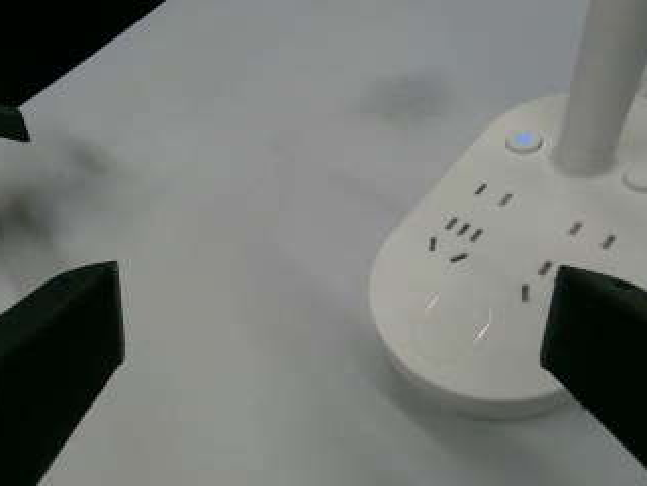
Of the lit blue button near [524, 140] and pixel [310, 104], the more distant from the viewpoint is pixel [310, 104].
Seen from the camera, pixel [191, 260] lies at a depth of 28 centimetres.
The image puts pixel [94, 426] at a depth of 23 centimetres.
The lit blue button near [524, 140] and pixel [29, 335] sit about 23 centimetres from each other.
